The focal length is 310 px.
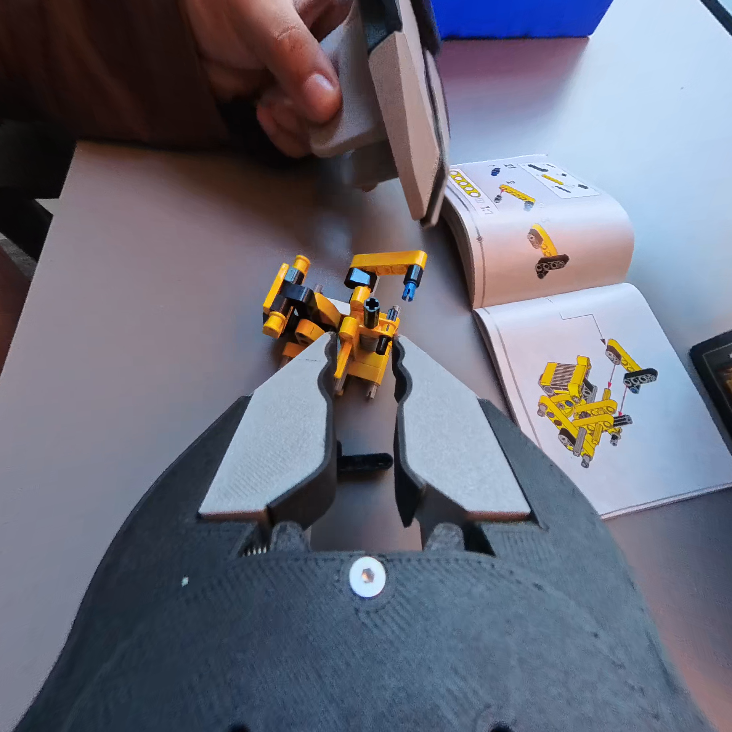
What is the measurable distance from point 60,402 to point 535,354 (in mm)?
252

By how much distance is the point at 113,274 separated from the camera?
0.608 feet

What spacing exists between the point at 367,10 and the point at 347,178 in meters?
0.069

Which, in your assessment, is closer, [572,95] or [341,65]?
[341,65]

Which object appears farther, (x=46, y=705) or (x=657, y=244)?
(x=657, y=244)

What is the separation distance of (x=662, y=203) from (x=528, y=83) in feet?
0.505

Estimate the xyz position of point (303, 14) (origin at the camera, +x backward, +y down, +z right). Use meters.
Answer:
(-0.158, -0.181, -0.032)

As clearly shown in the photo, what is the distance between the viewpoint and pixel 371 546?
13.9cm

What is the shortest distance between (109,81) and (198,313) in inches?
6.36

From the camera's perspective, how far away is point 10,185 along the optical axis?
263mm

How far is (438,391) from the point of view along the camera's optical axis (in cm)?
9.8

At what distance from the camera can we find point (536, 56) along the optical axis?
27.9cm

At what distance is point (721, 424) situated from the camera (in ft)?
0.536

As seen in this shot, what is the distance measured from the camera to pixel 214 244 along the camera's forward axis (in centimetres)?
19.6

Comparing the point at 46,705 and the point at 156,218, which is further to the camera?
the point at 156,218

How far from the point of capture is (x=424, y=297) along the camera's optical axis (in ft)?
0.612

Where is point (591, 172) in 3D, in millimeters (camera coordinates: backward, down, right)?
(-229, -144, 168)

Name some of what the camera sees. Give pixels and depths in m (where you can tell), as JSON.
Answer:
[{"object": "loose black L-shaped beam", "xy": [364, 461], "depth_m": 0.145}, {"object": "open instruction booklet", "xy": [594, 356], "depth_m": 0.171}, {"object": "grey counter", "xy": [138, 277], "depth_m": 0.185}, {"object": "yellow Lego model", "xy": [341, 333]}]
